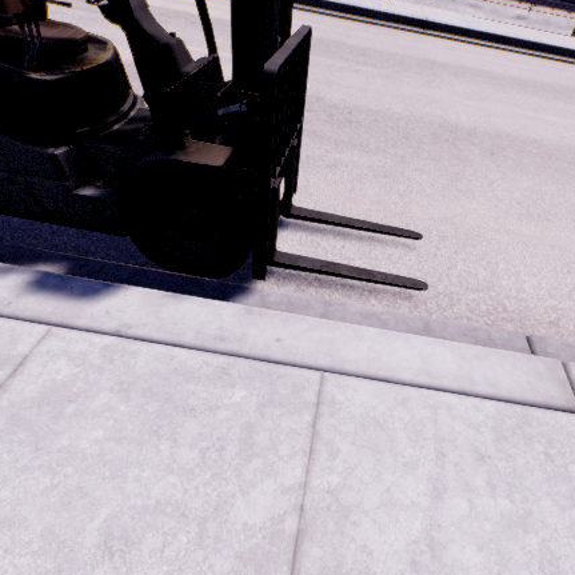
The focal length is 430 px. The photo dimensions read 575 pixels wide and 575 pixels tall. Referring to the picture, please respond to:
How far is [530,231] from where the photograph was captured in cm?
362

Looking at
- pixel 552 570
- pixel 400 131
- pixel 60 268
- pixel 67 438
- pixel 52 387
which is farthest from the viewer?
pixel 400 131

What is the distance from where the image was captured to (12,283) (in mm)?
2274

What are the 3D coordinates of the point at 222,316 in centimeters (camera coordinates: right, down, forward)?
(-31, 14, 219)

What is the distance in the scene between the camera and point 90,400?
6.01ft

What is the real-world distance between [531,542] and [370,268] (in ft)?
6.32

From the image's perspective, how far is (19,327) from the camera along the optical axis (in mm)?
2100

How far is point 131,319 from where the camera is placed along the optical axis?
2.14 meters

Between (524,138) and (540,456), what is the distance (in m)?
5.18

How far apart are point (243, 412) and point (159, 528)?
1.62 ft

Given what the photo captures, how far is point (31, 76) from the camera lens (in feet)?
7.65

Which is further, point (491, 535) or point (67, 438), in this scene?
point (67, 438)

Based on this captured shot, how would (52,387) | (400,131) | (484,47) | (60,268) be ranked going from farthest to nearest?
(484,47)
(400,131)
(60,268)
(52,387)

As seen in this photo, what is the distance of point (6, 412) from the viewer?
5.84 ft

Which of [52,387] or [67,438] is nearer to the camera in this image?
[67,438]

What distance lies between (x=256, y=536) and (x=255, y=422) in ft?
1.41

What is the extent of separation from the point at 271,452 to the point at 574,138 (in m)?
6.50

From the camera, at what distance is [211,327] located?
213cm

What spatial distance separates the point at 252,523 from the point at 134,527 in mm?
381

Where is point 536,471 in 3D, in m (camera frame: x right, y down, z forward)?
(1.04, 0.77, 1.66)

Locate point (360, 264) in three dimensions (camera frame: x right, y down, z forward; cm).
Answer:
(55, -17, 306)

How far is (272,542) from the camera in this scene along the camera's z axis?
145cm

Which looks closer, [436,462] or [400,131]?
[436,462]
